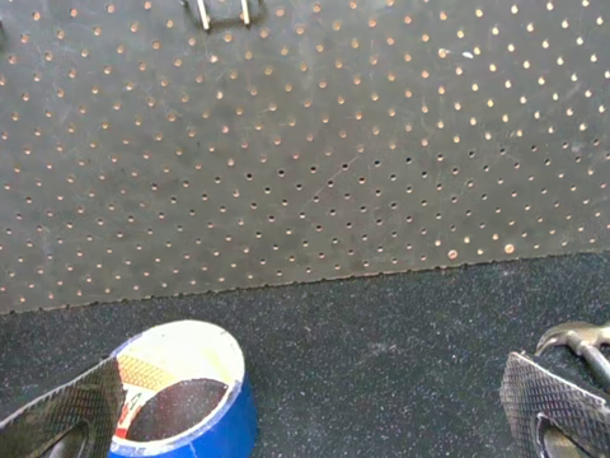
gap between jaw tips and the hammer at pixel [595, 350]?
253 millimeters
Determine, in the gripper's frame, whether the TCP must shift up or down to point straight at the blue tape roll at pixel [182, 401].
Down
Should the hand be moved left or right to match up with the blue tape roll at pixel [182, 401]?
Left
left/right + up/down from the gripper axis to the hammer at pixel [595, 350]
Right 180 millimeters, down 120 millimeters
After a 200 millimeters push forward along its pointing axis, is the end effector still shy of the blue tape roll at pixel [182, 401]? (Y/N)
N
